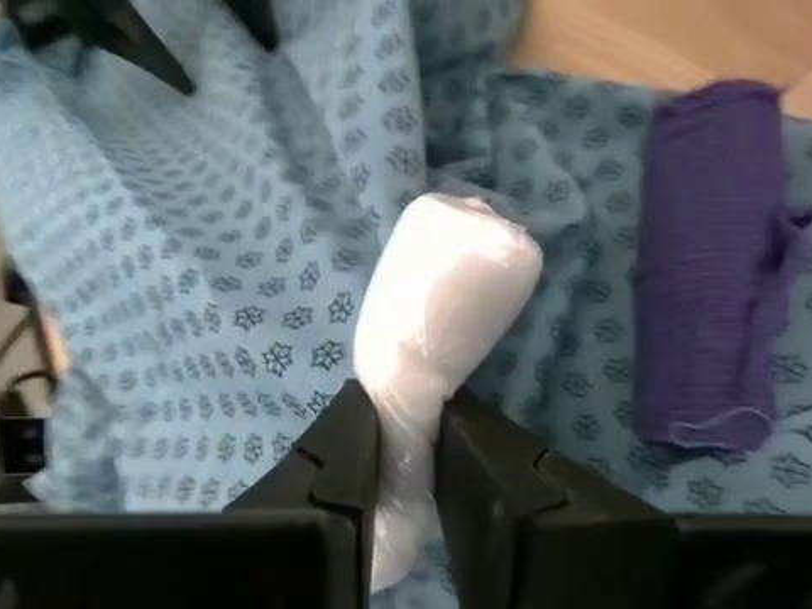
Length of the dark blue block?
A: 11.5 cm B: 20.8 cm
Answer: A
Which is closer to where the photo was taken from, the dark blue block or the small white tube?
A: the small white tube B: the dark blue block
Answer: A
Tell me how far it is between the dark blue block at pixel (716, 261) and the small white tube at pixel (437, 322).
A: 3.1 cm B: 6.3 cm C: 13.0 cm D: 1.5 cm
Answer: C
